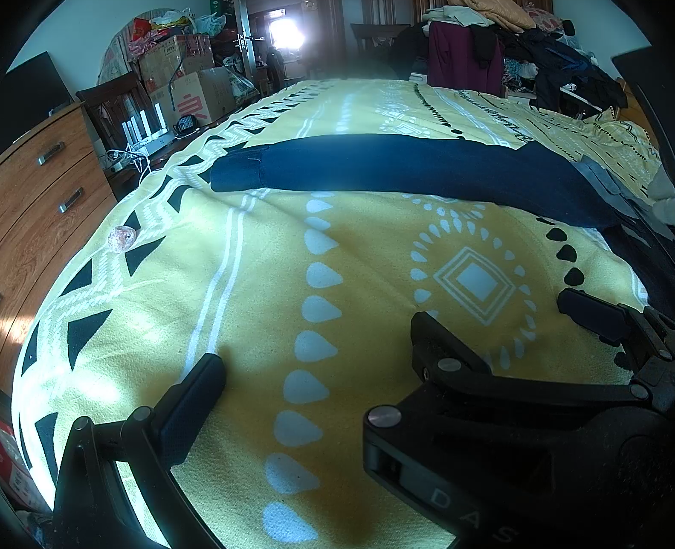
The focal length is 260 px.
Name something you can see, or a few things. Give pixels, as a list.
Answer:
- yellow patterned blanket [261,296]
- wooden dresser [35,198]
- small pinkish ball [121,238]

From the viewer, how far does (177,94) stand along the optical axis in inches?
35.06

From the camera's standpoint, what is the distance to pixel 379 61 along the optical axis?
1.175m

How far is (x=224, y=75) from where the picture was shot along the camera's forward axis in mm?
1116

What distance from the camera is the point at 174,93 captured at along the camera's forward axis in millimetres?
881

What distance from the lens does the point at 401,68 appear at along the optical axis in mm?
1112

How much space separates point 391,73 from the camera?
1.152 meters

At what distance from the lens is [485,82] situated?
3.150 feet

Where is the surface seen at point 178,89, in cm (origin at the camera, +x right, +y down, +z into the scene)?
(-77.0, -91.1, 87.5)

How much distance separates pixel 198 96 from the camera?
0.927 meters

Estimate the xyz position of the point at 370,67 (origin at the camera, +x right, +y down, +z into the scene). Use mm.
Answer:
(202, -1254, 1226)
